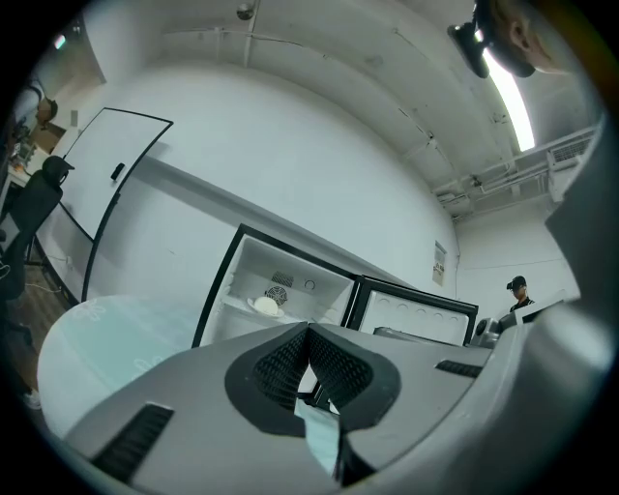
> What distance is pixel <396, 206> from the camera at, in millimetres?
1350 mm
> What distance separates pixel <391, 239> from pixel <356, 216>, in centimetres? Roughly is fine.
44 cm
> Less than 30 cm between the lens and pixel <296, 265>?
no
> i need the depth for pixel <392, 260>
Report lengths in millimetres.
1231 mm
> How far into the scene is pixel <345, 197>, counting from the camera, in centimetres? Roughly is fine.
112 cm
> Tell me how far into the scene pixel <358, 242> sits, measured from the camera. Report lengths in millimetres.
1108 mm
